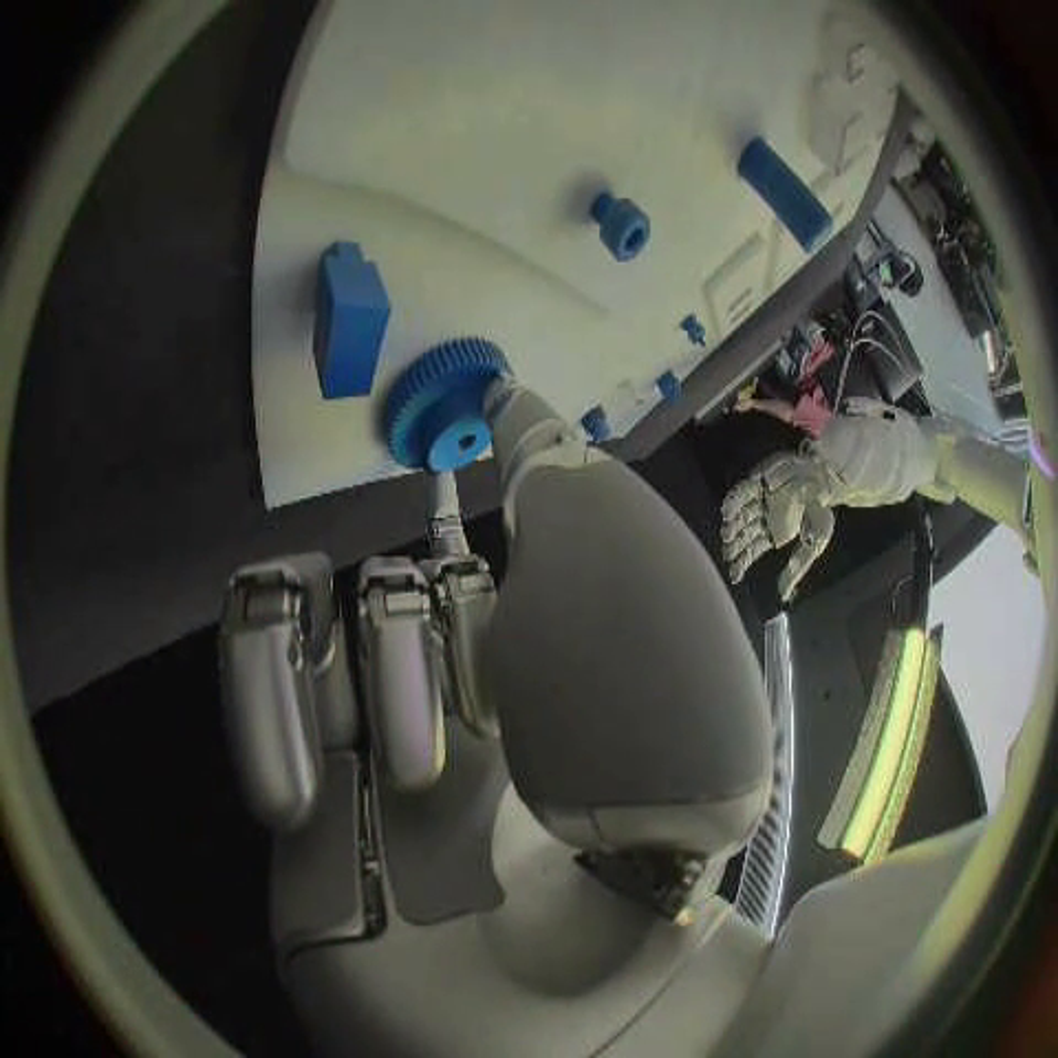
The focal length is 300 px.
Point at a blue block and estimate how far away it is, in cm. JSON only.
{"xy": [351, 316], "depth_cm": 4.7}
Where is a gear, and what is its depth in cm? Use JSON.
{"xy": [450, 406], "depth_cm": 10.8}
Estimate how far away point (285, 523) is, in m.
0.13
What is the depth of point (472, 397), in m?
0.11
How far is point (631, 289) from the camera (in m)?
0.12
